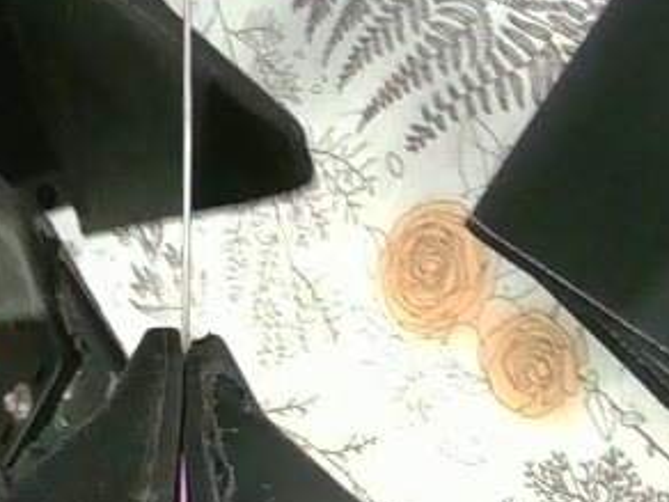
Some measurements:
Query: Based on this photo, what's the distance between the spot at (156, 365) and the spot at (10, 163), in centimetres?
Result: Roughly 10.8 cm.
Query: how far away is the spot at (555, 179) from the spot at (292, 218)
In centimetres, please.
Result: Roughly 11.1 cm.
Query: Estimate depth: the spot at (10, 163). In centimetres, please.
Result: Roughly 21.4 cm.
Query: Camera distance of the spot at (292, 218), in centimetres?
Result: Roughly 33.1 cm.
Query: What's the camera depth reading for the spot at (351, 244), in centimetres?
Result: Roughly 31.1 cm.
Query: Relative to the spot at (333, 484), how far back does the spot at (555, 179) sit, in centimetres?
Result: Roughly 15.2 cm.
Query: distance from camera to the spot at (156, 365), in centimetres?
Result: Roughly 12.4 cm.
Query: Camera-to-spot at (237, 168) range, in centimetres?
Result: Roughly 17.4 cm.
